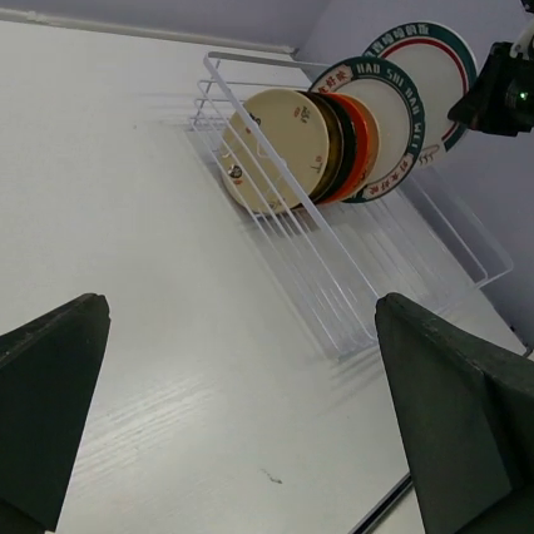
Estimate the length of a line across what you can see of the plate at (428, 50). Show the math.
Actual span ~ 16.6 cm
Edge pixels: (403, 24), (460, 138)
Span in the image = sqrt((460 - 403)**2 + (138 - 24)**2) = 127 px
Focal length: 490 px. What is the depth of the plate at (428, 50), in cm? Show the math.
Depth = focal length * actual span / span in the image = 490 * 16.6 / 127 = 64.0 cm
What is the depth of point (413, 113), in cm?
62.4
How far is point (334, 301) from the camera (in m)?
0.608
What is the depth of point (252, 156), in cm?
58.4
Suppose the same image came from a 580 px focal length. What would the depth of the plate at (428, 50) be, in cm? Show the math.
Depth = focal length * actual span / span in the image = 580 * 16.6 / 127 = 75.8 cm
